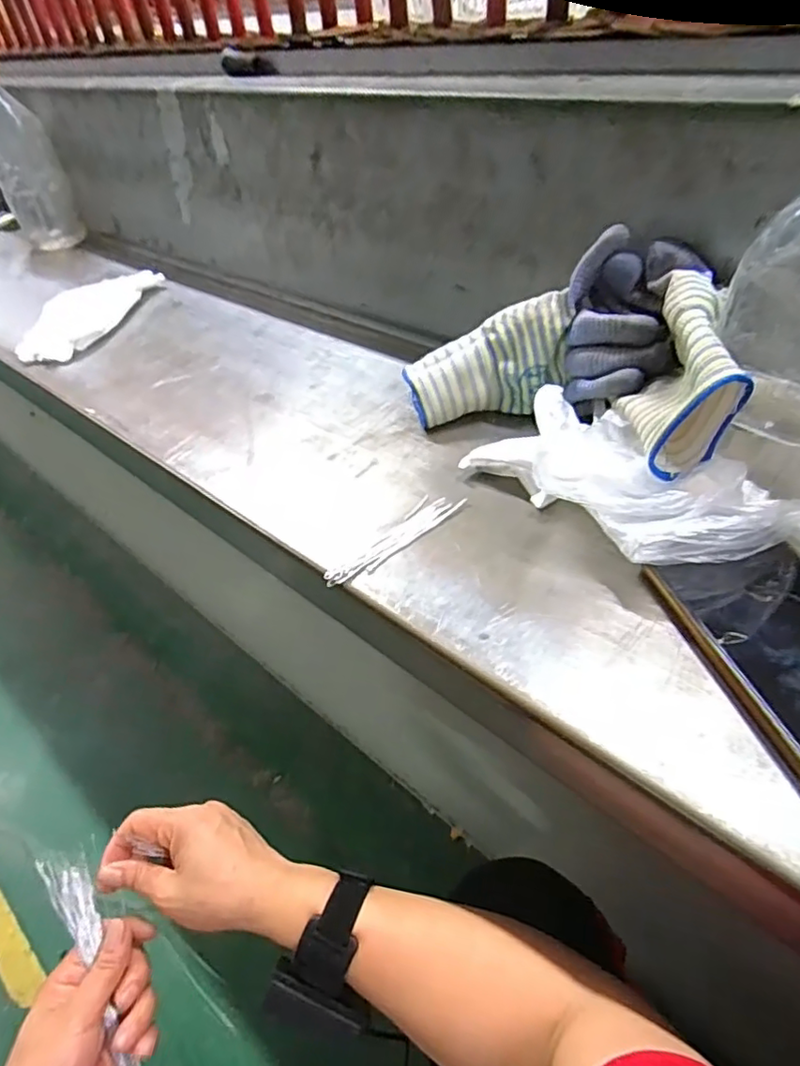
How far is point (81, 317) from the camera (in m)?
0.674
